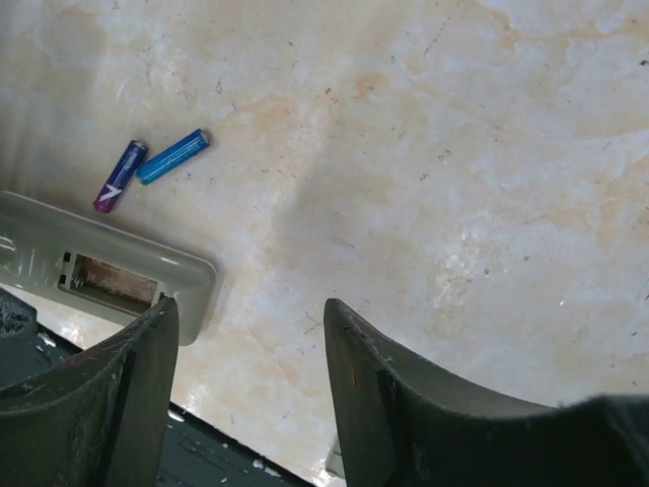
whats the distance to the blue battery @ [192, 144] from the gripper fingers
4.1in
Quick one: fingertip distance to the purple battery @ [132, 157]?
4.8in
